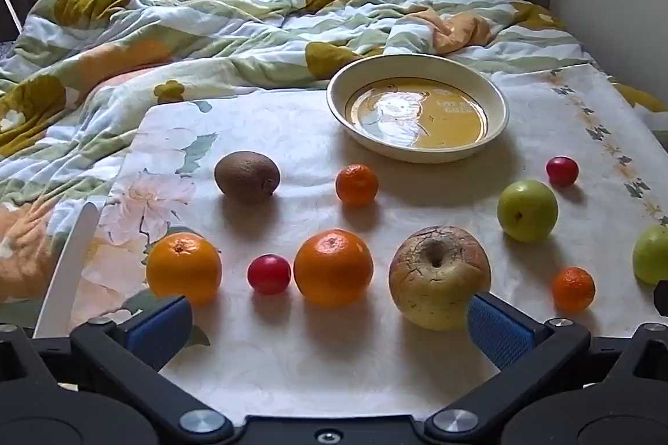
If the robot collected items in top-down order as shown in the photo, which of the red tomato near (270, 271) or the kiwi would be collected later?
the red tomato

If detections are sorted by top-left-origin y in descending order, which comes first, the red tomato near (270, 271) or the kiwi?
the red tomato

